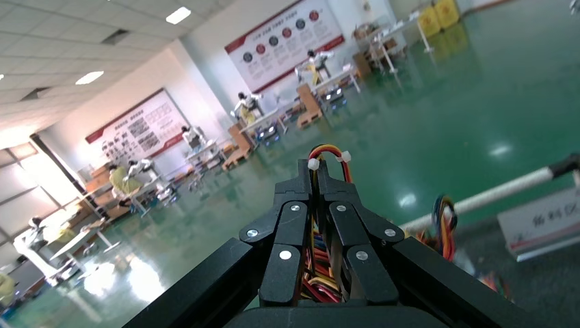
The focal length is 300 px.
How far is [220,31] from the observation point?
24.658 feet

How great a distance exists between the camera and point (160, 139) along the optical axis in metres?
7.985

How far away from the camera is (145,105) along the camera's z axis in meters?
7.767

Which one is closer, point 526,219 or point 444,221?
point 444,221

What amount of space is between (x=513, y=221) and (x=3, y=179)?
378.41 inches

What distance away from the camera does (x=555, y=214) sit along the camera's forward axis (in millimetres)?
600

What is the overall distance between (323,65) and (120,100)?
210.31 inches

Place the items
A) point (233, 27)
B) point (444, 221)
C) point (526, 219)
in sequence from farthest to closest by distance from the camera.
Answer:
1. point (233, 27)
2. point (526, 219)
3. point (444, 221)

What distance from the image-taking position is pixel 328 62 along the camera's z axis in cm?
771.3

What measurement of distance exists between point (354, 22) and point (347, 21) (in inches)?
7.53

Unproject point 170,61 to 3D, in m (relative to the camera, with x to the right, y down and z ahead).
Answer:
(-3.130, -2.710, 7.598)

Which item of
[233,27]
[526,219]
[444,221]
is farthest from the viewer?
[233,27]

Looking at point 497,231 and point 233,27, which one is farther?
point 233,27

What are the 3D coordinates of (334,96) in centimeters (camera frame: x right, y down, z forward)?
(104.2, -177.6, 754.2)

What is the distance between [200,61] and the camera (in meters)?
7.645

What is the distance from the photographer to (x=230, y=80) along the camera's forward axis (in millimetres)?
7766

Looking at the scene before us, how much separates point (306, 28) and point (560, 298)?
7962 mm

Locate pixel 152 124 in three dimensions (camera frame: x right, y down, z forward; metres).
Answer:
(-3.713, -1.137, 7.877)

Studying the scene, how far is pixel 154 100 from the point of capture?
305.33 inches

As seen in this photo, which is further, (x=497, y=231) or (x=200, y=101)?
(x=200, y=101)

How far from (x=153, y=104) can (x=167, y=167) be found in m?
1.723

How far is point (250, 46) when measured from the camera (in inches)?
300.31

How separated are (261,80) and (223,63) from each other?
1.043 m
